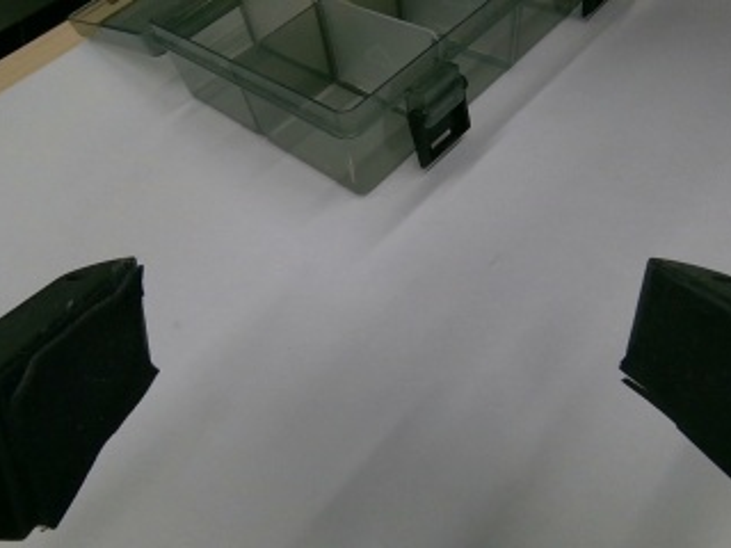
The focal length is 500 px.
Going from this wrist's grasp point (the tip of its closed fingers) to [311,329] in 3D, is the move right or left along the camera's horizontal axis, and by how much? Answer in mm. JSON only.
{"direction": "left", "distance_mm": 24}

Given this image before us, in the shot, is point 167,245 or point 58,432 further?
point 167,245

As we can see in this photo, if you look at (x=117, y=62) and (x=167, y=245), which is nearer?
(x=167, y=245)

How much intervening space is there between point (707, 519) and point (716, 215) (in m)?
0.096

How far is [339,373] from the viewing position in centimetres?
15.4

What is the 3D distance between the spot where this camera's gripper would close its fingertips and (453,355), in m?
0.046

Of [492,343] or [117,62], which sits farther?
[117,62]

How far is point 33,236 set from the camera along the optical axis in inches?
8.36

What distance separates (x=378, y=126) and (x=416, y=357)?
0.080m

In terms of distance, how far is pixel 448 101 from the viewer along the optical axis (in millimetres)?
180

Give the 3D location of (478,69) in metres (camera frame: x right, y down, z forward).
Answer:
(0.046, -0.084, 0.204)

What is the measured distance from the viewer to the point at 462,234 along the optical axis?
17.6 centimetres

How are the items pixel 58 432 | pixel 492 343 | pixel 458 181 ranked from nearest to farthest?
pixel 58 432
pixel 492 343
pixel 458 181

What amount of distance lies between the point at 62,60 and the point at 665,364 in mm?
355

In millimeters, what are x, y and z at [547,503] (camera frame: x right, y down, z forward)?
(45, 58, 125)

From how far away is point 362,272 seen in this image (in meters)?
0.173

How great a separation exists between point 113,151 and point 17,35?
152.1 cm

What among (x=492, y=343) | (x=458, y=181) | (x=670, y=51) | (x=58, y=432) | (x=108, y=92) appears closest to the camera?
(x=58, y=432)

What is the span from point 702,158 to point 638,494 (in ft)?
0.401

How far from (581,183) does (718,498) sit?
106mm

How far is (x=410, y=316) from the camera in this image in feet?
0.528

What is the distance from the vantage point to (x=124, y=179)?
0.736ft

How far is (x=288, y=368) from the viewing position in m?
0.157

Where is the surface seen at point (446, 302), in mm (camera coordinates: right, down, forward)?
(26, 9, 162)

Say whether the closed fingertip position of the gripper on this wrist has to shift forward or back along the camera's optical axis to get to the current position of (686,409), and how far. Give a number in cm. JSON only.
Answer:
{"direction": "back", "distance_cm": 3.5}

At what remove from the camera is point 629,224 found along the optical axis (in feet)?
0.549

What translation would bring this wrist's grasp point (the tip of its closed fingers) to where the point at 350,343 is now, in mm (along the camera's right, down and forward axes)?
(-11, 15, 45)
